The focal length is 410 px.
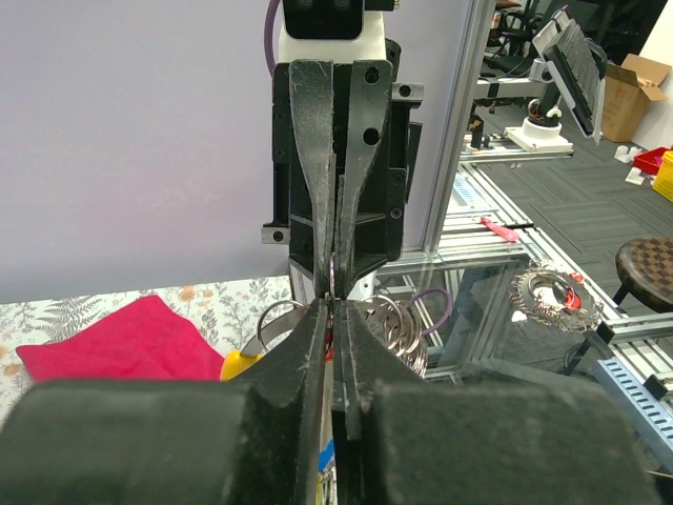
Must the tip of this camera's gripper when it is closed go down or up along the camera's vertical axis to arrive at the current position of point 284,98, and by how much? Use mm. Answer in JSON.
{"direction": "up", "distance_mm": 97}

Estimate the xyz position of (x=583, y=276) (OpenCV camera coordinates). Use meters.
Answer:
(0.496, 0.037, 0.823)

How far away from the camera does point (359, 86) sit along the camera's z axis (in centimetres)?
19.1

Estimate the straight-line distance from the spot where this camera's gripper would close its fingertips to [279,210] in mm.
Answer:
99

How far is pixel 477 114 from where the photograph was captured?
1224 mm

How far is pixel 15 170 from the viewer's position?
24.89 inches

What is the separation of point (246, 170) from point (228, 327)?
0.889 feet

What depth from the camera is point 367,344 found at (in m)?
0.099

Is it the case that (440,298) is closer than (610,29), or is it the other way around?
(440,298)

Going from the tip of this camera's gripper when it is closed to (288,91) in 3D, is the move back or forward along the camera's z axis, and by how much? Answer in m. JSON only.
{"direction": "forward", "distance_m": 0.051}

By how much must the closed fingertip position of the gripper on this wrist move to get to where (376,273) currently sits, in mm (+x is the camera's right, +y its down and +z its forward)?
(80, 12, 674)

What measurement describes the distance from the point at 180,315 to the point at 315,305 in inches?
25.05

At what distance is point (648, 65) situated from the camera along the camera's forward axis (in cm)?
343.1

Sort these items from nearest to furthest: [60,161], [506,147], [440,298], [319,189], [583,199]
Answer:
[319,189]
[60,161]
[440,298]
[506,147]
[583,199]

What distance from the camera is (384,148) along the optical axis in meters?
0.206

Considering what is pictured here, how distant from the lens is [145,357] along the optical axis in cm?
59.9

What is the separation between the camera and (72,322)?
68.3cm

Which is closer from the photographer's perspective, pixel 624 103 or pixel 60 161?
pixel 60 161

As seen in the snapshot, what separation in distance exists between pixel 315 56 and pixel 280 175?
0.212ft

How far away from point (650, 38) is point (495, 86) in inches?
152.91

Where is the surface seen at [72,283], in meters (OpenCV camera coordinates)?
(-0.510, 0.049, 0.773)

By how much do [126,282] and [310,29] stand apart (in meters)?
0.731

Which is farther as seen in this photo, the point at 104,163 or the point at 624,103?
the point at 624,103

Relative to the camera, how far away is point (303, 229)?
0.207 meters

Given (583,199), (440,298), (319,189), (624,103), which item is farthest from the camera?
(624,103)

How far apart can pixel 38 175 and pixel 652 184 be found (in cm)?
373.9

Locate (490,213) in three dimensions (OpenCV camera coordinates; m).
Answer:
(0.377, -0.112, 1.016)
